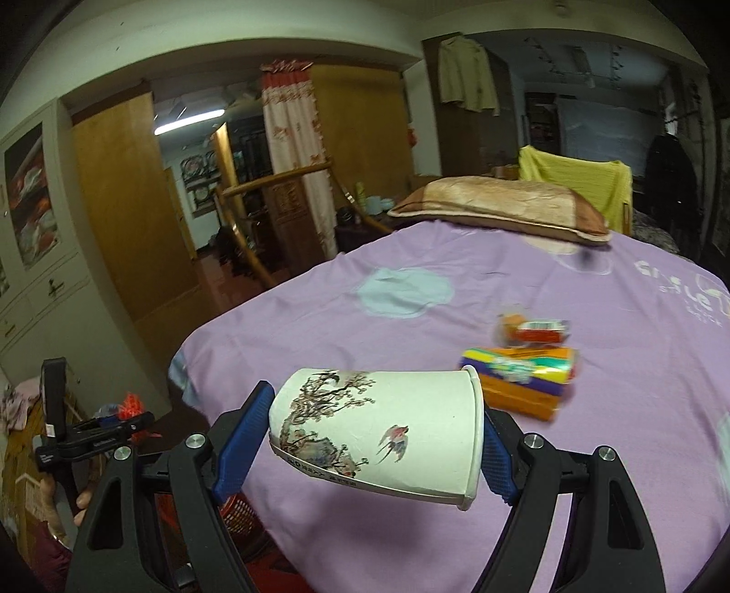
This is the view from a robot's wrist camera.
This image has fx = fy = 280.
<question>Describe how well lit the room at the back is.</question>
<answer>Rather dim and shadowy</answer>
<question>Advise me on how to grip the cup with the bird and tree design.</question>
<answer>Squeeze it only lightly, since its thin sides could easily crumple.</answer>
<question>Give me the range from the camera to the spot near (520, 379).</question>
<answer>Approximately 0.224 metres.</answer>
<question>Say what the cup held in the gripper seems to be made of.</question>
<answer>It seems to be made of paper.</answer>
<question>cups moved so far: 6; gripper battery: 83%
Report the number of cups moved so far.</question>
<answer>6 cups</answer>
